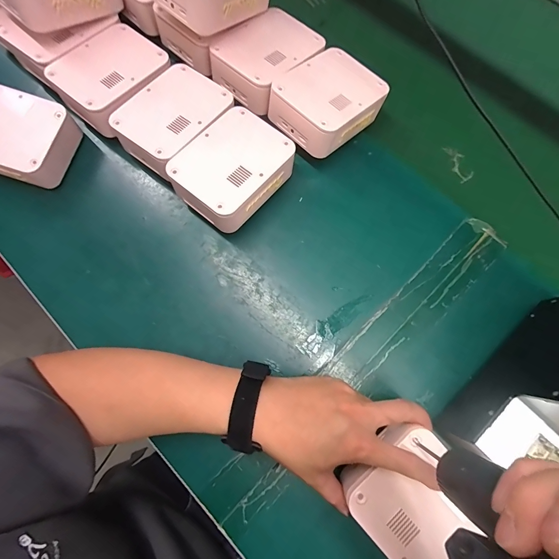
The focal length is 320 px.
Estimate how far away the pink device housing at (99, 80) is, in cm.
41.3
